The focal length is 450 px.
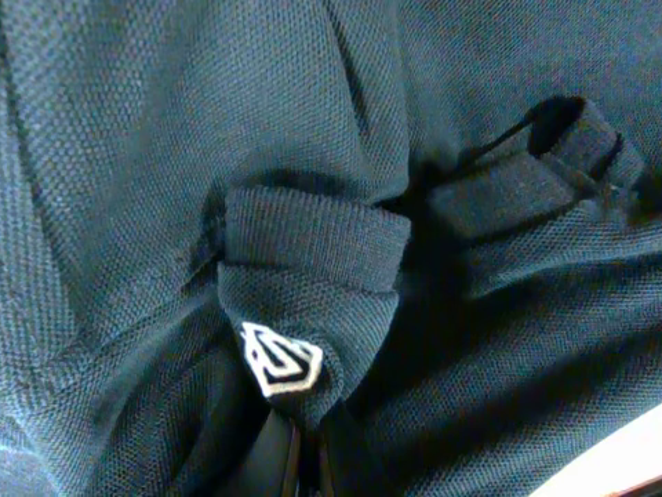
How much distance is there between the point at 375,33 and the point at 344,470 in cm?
7.6

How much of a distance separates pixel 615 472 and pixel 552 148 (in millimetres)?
295

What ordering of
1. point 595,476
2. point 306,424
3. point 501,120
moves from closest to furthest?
point 306,424 < point 501,120 < point 595,476

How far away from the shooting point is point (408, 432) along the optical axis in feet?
0.364

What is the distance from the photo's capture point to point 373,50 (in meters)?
0.086

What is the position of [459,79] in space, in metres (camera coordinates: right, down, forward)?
(0.029, -0.038, 0.102)

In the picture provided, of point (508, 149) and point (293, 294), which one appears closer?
point (293, 294)

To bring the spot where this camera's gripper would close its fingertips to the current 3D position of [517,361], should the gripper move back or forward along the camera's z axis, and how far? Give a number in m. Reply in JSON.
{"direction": "forward", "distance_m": 0.024}

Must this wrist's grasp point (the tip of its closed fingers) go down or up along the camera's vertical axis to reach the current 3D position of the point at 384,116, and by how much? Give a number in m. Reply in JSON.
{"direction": "up", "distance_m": 0.061}

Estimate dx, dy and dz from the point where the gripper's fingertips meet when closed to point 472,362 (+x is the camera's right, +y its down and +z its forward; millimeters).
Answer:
(41, -5, 22)

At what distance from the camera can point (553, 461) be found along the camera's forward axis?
121 mm

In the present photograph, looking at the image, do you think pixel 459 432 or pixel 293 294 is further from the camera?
pixel 459 432

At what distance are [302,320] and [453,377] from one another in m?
0.053

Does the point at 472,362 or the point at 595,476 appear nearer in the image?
the point at 472,362

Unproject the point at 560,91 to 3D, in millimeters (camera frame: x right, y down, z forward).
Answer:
(57, -39, 113)

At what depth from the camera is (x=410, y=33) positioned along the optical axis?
0.094 m

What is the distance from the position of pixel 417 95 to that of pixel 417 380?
0.226ft

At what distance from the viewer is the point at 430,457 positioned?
0.110 metres

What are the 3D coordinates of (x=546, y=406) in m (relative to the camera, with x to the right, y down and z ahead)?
(0.058, 0.042, 0.121)

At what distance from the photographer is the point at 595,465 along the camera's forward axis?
291mm

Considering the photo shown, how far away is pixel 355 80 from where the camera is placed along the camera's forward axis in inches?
3.45

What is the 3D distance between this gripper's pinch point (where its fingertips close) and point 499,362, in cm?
5.4

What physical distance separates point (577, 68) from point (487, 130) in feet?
0.087

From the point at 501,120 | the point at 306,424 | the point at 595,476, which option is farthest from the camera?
the point at 595,476

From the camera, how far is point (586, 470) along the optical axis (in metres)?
0.291

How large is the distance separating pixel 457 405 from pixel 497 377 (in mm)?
13

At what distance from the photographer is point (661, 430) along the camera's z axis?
0.288 metres
